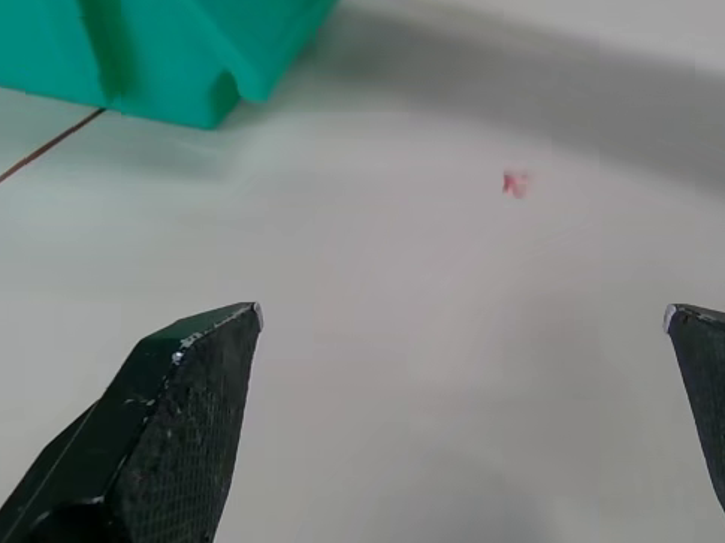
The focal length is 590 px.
Checking: how far is pixel (35,114) from my camera right now? Report lengths in millimeters.
Answer:
211 mm
Checking: how far is the bin at (156,11) from my camera right now? Report lengths in millimeters.
Answer:
167 mm
Checking: how far is pixel (522,518) from my camera right now? Report lengths in millimeters.
Answer:
113 mm
Checking: how far is pixel (163,153) from my camera right now? Report lengths in millimeters.
Answer:
197 mm
Checking: how far is pixel (97,35) from my camera right now? Report lengths in millimeters.
Answer:
177 mm
Checking: how far is pixel (192,136) from my camera right now? Report lengths in millimeters.
Answer:
202 mm
What distance is there between pixel (174,150) and the bin at (156,11)? Report lengths in millimeters.
Answer:
45 mm
